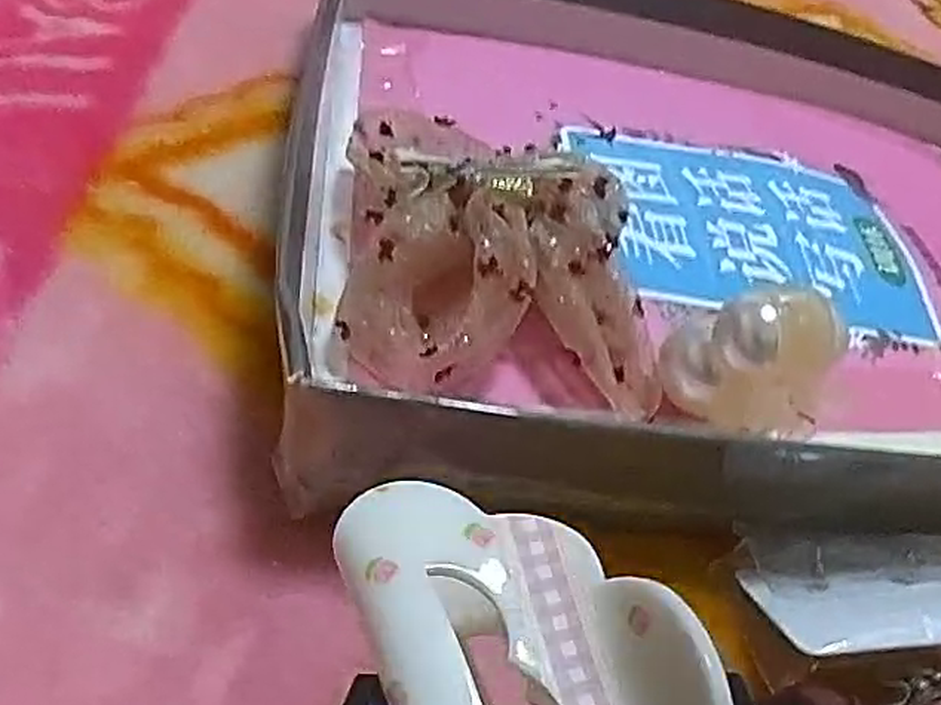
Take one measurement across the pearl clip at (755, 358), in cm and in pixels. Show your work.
True size ≈ 4.0 cm
Edges: (660, 351), (835, 365)
Size in the image = √((835 - 660)² + (365 - 351)²) = 176 px
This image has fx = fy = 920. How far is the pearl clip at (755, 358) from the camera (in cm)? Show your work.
Distance = focal length × true size / size in the image = 920 × 4.0 / 176 = 20.9 cm
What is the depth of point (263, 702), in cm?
15.6
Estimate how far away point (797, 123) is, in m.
0.343
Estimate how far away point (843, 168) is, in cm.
33.2
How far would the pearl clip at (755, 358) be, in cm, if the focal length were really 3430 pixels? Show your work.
Distance = focal length × true size / size in the image = 3430 × 4.0 / 176 = 78.0 cm
